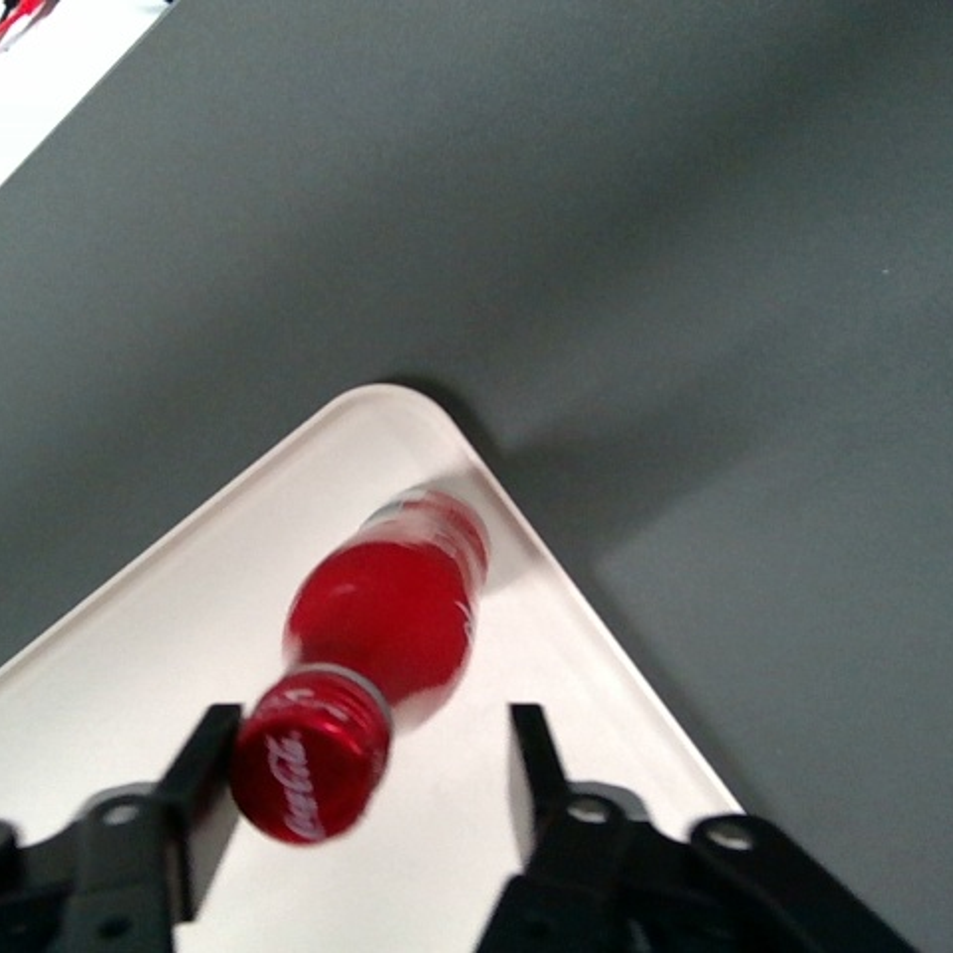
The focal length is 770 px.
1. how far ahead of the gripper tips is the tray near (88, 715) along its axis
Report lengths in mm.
173 mm
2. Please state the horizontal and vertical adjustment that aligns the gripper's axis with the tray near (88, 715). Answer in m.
0.135 m left, 0.075 m down
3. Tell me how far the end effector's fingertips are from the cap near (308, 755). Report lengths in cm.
3.2 cm
